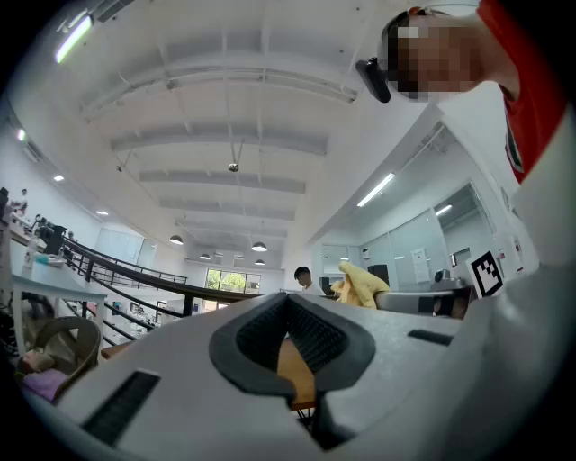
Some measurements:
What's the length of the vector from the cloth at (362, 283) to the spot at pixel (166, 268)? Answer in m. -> 7.21 m.
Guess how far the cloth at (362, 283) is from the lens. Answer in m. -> 0.16 m.
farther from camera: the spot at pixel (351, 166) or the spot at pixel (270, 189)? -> The spot at pixel (270, 189).
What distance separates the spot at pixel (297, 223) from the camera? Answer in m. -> 4.59 m.
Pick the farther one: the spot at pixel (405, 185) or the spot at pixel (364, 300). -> The spot at pixel (405, 185).
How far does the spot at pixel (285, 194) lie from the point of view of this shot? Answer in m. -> 4.14 m.
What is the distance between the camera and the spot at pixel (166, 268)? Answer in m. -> 4.74 m.
